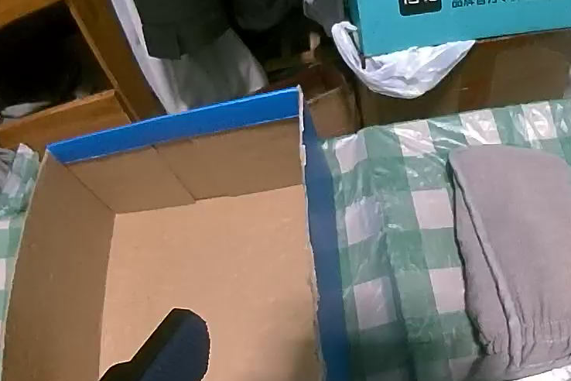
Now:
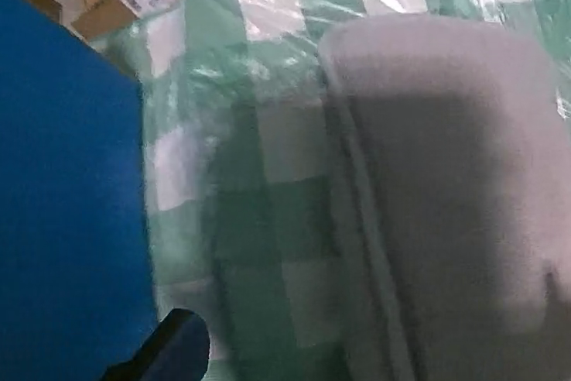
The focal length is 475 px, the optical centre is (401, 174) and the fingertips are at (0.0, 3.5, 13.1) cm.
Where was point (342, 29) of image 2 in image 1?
[458, 151]
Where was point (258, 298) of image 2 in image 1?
[415, 286]
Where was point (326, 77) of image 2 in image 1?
[451, 175]
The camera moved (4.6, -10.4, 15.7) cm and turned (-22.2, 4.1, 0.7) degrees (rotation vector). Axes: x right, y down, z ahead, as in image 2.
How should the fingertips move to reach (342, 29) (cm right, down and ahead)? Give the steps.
Same point in image 1: (458, 151)
Lens distortion: small
Corrected for the turn = (458, 151) rotated by (22.2, -4.1, -0.7) degrees = (426, -47)
Parallax in x = 426 - 342 = 84 px
Pixels from centre = 426 - 401 = 25 px
Depth = (focal length × move right - pixels from centre × move ahead) / parallax = (475 × 4.6 - 25 × 15.7) / 84 = (2185 - 392.5) / 84 = 1792.5 / 84 = 21.3 cm
Right of the camera ≈ -2.7 cm
Down from the camera ≈ -6.8 cm
Offset = (right, down, depth) - fingertips = (-2.7, -6.8, 21.3) - (0.0, 3.5, 13.1) = (-2.7, -10.3, 8.2) cm
Would closing now pinch that exact spot? no
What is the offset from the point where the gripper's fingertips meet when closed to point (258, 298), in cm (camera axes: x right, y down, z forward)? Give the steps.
Same point in image 1: (415, 286)
Lens distortion: small
Corrected for the turn = (415, 286) rotated by (22.2, -4.1, -0.7) degrees = (381, 99)
Parallax in y = 99 - 298 = -199 px
Pixels from centre = 99 - 174 = -75 px
Depth = (focal length × move down - pixels from centre × move ahead) / parallax = (475 × (-10.4) - (-75) × 15.7) / (-199) = (-4940 - (-1177.5)) / (-199) = -3762.5 / (-199) = 18.9 cm
Right of the camera ≈ -6.0 cm
Down from the camera ≈ 5.2 cm
Offset = (right, down, depth) - fingertips = (-6.0, 5.2, 18.9) - (0.0, 3.5, 13.1) = (-6.0, 1.7, 5.8) cm
Would closing now pinch that exact spot? no
